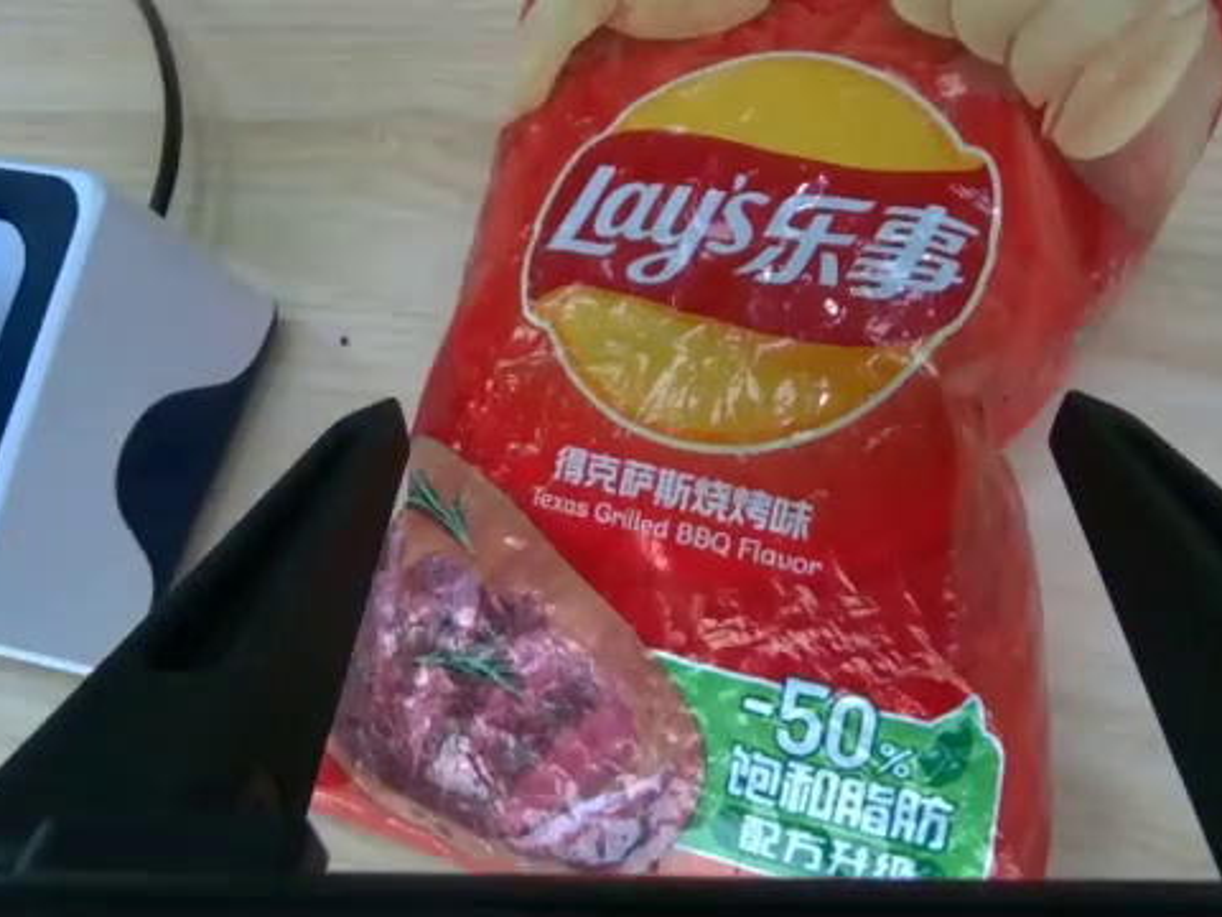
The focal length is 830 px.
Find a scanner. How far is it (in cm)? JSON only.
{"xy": [16, 434], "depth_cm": 17.5}
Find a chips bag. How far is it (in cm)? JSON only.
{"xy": [754, 510], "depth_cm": 14.1}
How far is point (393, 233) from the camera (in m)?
0.25
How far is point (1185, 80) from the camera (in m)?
0.16
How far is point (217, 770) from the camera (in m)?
0.07
